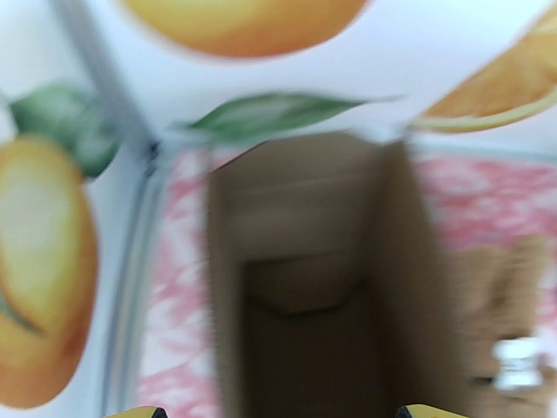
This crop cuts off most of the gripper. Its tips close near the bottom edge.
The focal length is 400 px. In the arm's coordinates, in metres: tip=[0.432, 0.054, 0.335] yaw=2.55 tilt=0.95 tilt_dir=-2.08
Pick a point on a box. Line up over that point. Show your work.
Box: at (302, 292)
Going straight down, the gripper lands at: (293, 416)
Offset right in the picture ≈ 0.013 m
Offset up in the picture ≈ 0.135 m
Picture right, in the arm's axes = (cos(yaw), sin(yaw)) = (cos(2.55), sin(2.55)) = (-0.830, 0.558)
Picture up, in the arm's axes = (-sin(yaw), cos(yaw)) = (-0.558, -0.830)
Move = offset right × picture right + offset up × picture up = 0.013 × (-0.830, 0.558) + 0.135 × (-0.558, -0.830) = (-0.086, -0.105) m
New position = tip + move = (0.432, 0.054) + (-0.086, -0.105) = (0.346, -0.051) m
Length of the move = √((-0.086)² + (-0.105)²) = 0.136 m
Lined up before the move (within 0.02 m)? 0.136 ≥ 0.02, so no
